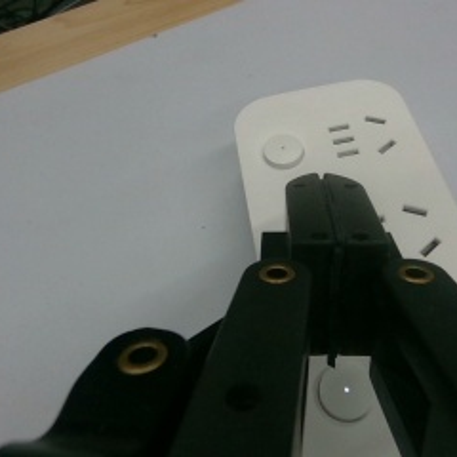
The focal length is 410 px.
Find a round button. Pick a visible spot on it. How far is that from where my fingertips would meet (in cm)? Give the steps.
Where the fingertips would meet: pixel (309, 210), depth ≈ 10.8 cm
Round button: pixel (284, 151), depth ≈ 14.7 cm
Forward = object depth - fingertip depth = 14.7 - 10.8 = 3.9 cm
Right of the fingertips ≈ -0.7 cm
Down from the fingertips ≈ -2.3 cm
Straight-line distance = √(forward² + right² + down²) = √(3.9² + (-0.7)² + (-2.3)²) = 4.6 cm
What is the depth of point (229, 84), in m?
0.215
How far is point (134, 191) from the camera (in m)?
0.183
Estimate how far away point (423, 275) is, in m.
0.078
